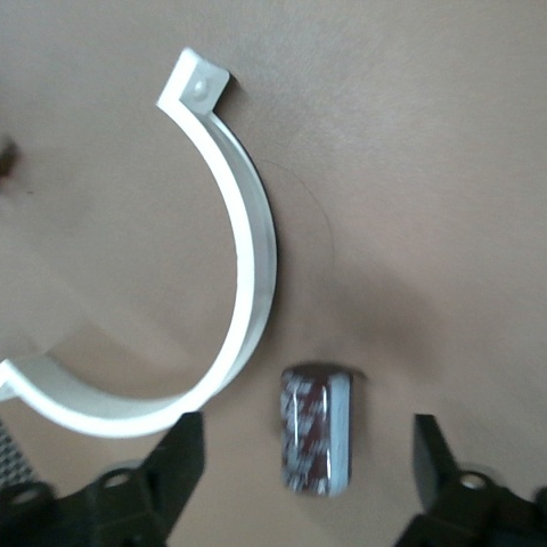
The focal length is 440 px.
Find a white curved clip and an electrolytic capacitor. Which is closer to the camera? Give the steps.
White curved clip: at (39, 381), depth ≈ 21.6 cm
Electrolytic capacitor: at (315, 390), depth ≈ 17.1 cm
Compare the depths: 17.1 < 21.6
Answer: electrolytic capacitor
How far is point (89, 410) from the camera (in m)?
0.21
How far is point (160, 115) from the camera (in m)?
0.20
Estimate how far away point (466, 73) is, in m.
0.17
